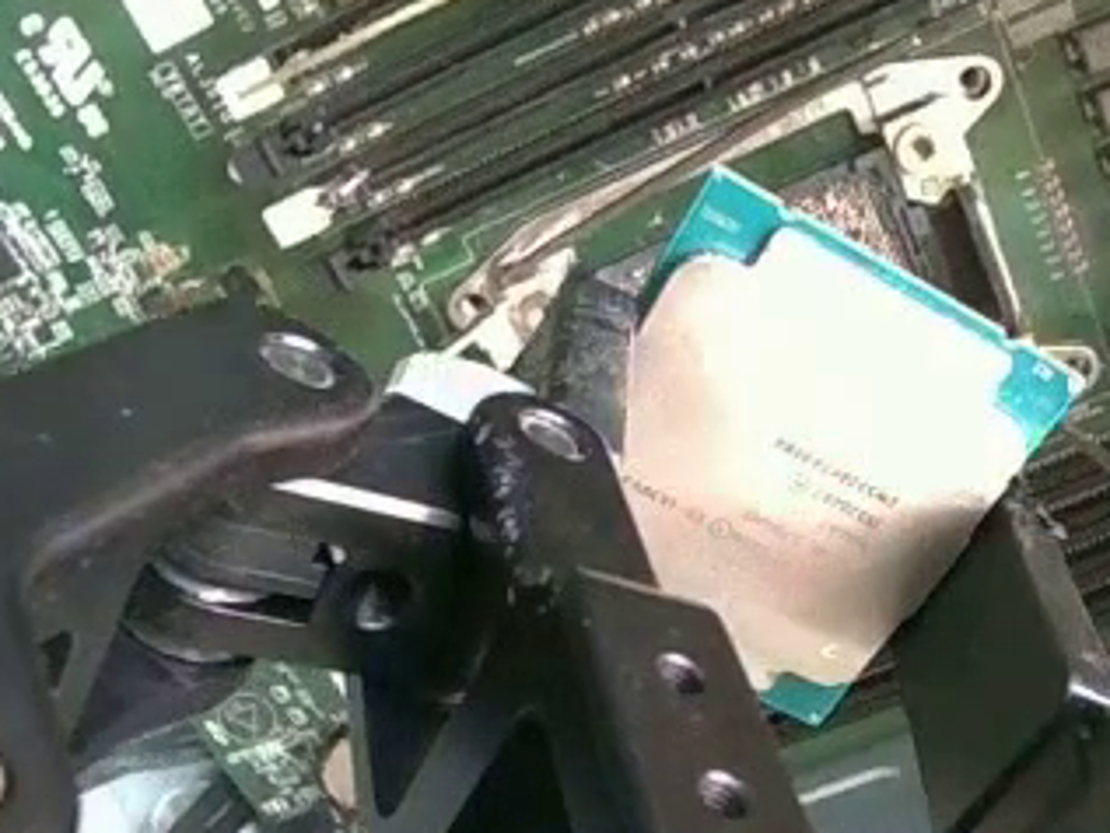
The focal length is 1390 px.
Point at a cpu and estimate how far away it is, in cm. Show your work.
Position in the image: (817, 484)
Edges: (627, 368), (956, 554)
Apparent size = sqrt((956 - 627)^2 + (554 - 368)^2) = 378 px
Actual size: about 4.1 cm
Distance = focal length * actual size / apparent size = 1390 * 4.1 / 378 = 15.1 cm
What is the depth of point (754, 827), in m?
0.077
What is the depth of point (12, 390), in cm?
8.5
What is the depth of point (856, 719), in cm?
29.1
